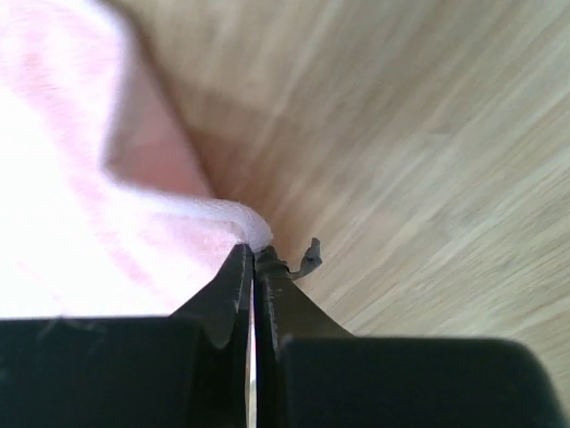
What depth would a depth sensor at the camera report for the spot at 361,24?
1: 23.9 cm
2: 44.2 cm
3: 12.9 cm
3: 12.9 cm

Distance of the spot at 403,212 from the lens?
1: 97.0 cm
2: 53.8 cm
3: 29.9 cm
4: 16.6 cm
4: 16.6 cm

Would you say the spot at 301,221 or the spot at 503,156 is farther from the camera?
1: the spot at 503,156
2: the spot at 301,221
2: the spot at 301,221

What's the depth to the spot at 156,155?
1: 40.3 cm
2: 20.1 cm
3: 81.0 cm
2: 20.1 cm

